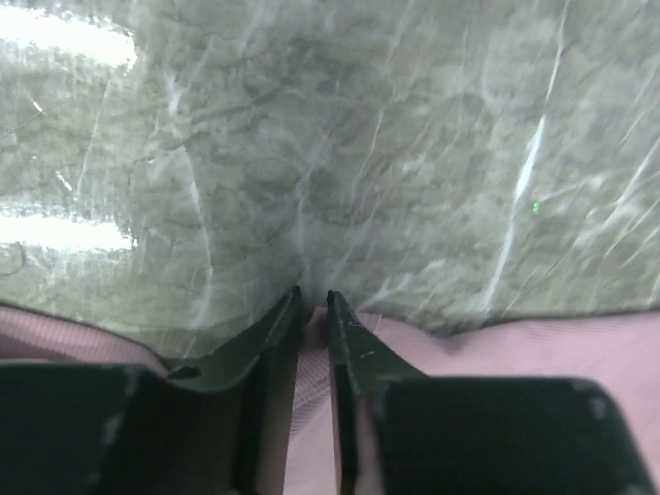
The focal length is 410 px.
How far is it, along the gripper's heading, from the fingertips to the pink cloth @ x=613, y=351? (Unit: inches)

0.7in

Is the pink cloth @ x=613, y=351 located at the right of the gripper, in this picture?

Yes

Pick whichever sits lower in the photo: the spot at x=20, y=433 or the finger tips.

The spot at x=20, y=433

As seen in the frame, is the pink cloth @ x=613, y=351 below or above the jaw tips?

Below

